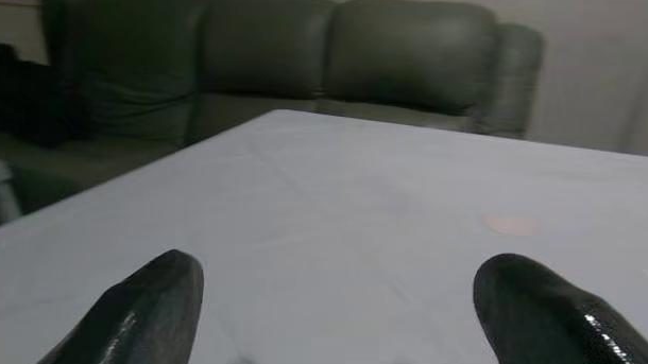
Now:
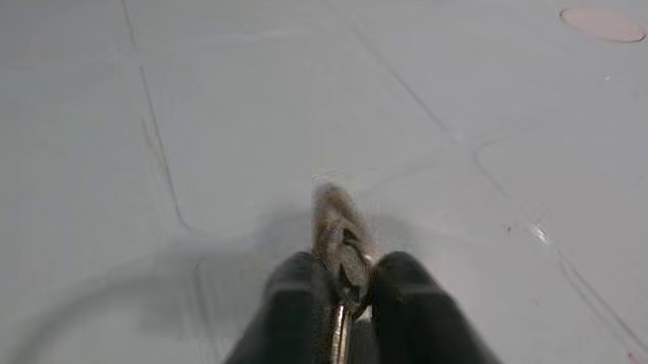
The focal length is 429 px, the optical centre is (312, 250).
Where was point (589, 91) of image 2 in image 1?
hidden
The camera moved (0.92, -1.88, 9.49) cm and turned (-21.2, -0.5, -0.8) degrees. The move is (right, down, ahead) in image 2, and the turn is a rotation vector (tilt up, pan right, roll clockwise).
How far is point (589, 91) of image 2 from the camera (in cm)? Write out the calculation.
Match in image 1: hidden, so can't triangulate
Depth by eye ~ 20.3 cm
